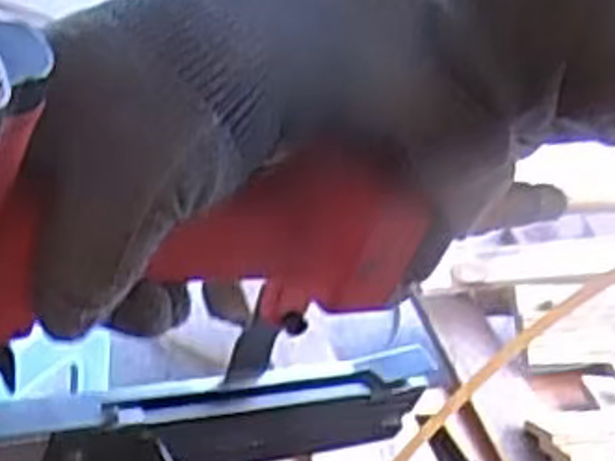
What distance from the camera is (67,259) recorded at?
307mm

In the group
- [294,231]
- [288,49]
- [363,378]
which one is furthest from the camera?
[363,378]

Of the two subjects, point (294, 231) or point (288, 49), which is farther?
point (294, 231)

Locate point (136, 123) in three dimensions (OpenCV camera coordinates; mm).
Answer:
(-48, -30, 302)

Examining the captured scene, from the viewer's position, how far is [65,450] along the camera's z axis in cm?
40.9

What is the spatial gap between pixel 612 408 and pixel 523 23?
1.025 m

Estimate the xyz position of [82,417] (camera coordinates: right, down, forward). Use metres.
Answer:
(-0.087, 0.073, 0.415)

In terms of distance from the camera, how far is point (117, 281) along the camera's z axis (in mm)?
311

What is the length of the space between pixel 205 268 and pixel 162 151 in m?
0.074

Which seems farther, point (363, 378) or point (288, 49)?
point (363, 378)

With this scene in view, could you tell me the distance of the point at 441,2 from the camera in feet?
1.154

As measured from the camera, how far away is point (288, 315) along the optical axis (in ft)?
1.418

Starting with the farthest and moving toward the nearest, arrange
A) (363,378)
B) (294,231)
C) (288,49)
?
(363,378) → (294,231) → (288,49)

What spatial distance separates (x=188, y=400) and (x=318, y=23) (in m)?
0.180

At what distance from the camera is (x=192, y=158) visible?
1.006 ft

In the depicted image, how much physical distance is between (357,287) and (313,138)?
61 mm

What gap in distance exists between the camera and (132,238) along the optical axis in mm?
305

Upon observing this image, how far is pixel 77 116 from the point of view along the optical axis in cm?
29.6

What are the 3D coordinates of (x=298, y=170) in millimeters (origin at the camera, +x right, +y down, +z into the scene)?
(-4, -20, 361)

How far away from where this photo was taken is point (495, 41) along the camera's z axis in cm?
37.2

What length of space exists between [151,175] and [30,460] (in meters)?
0.155

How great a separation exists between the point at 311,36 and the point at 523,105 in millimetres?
90
